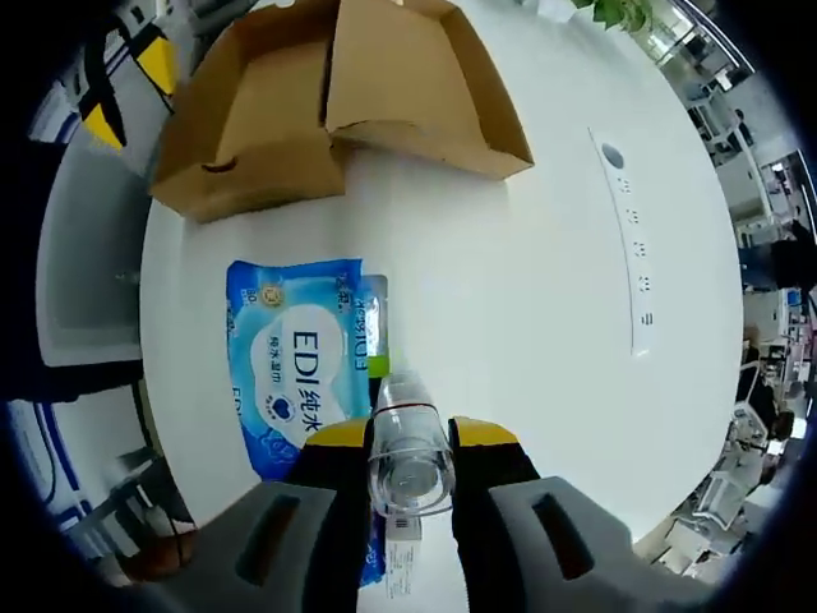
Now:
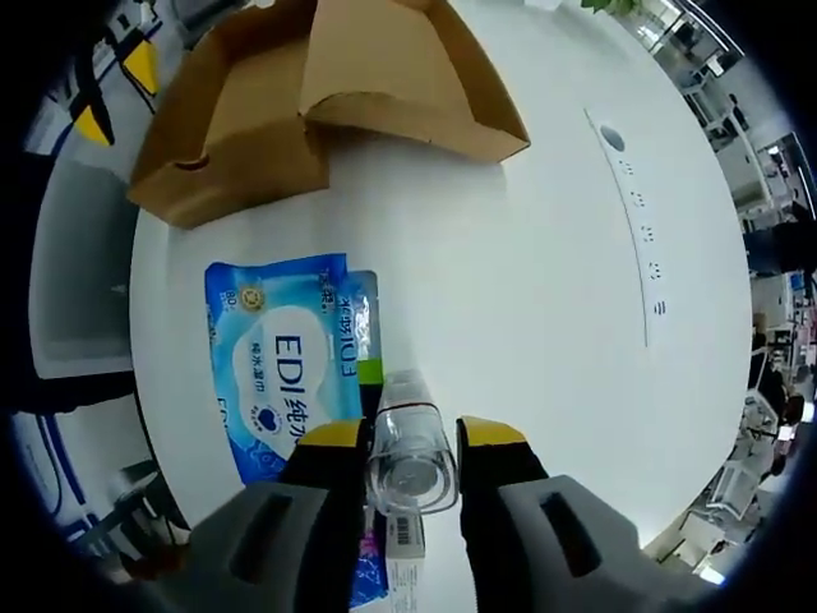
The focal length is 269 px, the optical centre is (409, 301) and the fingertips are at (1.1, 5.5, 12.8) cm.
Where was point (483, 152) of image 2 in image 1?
[490, 170]
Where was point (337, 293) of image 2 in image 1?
[353, 295]
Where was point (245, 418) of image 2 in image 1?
[260, 407]
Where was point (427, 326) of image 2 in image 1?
[430, 328]
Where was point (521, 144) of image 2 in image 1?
[525, 165]
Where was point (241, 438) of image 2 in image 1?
[254, 426]
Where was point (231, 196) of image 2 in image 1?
[252, 196]
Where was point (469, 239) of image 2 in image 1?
[472, 250]
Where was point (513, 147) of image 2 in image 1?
[518, 167]
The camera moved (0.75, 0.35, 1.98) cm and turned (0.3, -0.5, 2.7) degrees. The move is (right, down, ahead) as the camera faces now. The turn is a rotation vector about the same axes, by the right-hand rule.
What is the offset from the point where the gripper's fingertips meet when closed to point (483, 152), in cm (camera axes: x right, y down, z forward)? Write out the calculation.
In image 1: (490, 170)
Lens distortion: too large to triangulate
Depth ≈ 17.3 cm
Right of the camera ≈ 5.5 cm
Down from the camera ≈ -11.2 cm
Offset = (right, down, depth) − fingertips = (5.5, -11.2, 17.3) − (1.1, 5.5, 12.8) = (4.4, -16.7, 4.5) cm
Would closing now pinch that exact spot? no
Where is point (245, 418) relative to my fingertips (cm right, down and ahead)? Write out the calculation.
In image 1: (260, 407)
Lens distortion: too large to triangulate
Depth ≈ 15.2 cm
Right of the camera ≈ -11.6 cm
Down from the camera ≈ 8.2 cm
Offset = (right, down, depth) − fingertips = (-11.6, 8.2, 15.2) − (1.1, 5.5, 12.8) = (-12.7, 2.7, 2.4) cm
Would closing now pinch that exact spot? no
